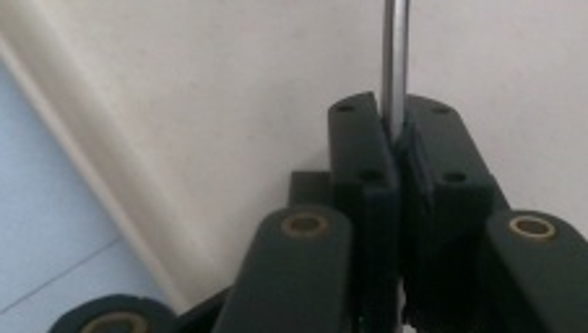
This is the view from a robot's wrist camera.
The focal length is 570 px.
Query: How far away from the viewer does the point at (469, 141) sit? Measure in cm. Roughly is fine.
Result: 9 centimetres
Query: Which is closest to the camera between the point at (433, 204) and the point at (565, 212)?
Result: The point at (433, 204)
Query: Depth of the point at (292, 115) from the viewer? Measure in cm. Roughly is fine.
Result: 12 centimetres
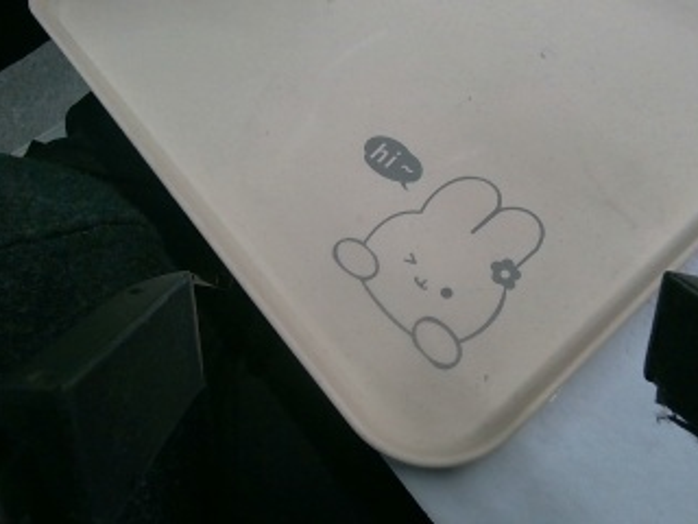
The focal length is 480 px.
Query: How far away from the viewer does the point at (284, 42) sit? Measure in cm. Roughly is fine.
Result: 26 centimetres
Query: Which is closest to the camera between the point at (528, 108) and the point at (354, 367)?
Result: The point at (354, 367)
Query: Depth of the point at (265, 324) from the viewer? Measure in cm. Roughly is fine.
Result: 20 centimetres
